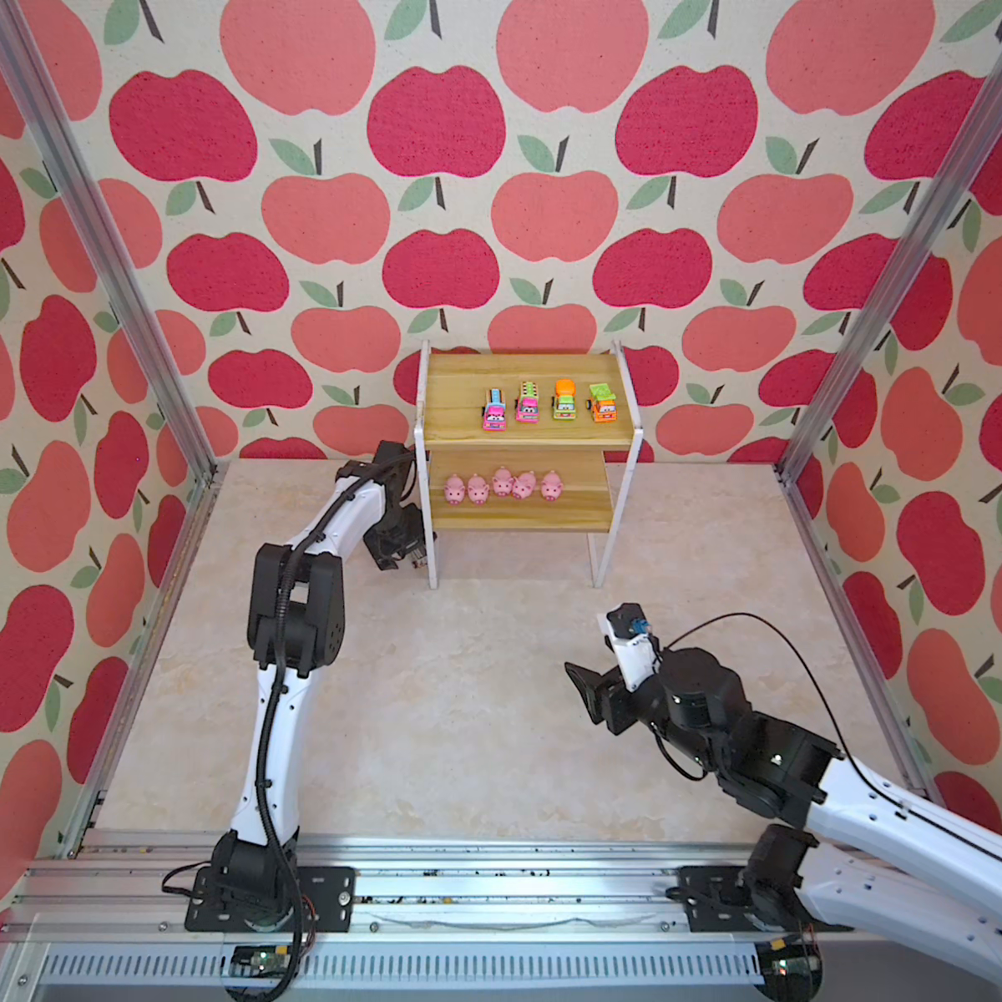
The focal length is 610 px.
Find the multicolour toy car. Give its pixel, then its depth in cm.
(602, 402), 80.8 cm
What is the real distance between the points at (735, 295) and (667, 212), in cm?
18.9
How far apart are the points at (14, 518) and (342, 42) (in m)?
0.71
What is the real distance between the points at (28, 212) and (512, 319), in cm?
68.4
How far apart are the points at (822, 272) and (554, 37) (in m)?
0.54
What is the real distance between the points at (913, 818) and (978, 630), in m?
0.46
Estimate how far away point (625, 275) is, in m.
0.99
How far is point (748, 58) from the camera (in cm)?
77.4
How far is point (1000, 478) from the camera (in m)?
0.77
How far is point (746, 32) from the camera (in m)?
0.76
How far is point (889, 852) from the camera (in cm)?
50.2
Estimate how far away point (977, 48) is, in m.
0.74
